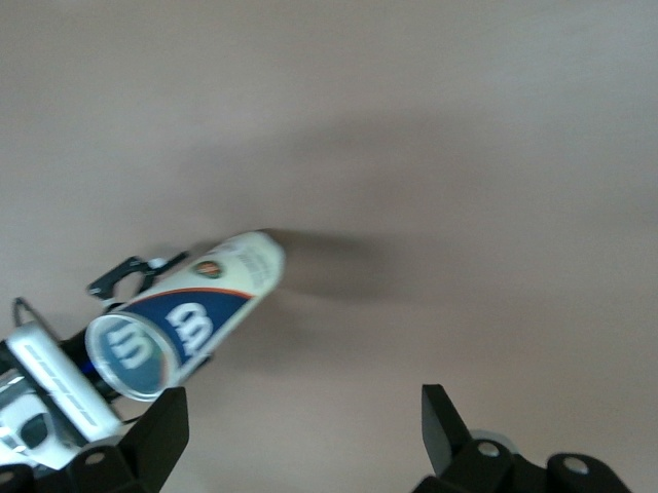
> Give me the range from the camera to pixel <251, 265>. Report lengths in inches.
Around 15.9 in
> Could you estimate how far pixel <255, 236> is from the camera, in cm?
Around 44.7 cm
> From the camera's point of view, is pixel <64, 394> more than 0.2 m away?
Yes
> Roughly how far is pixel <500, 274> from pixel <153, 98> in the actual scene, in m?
Around 0.418 m
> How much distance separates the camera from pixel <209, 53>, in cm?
Around 40.5 cm
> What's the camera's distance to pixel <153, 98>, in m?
Around 0.441 m
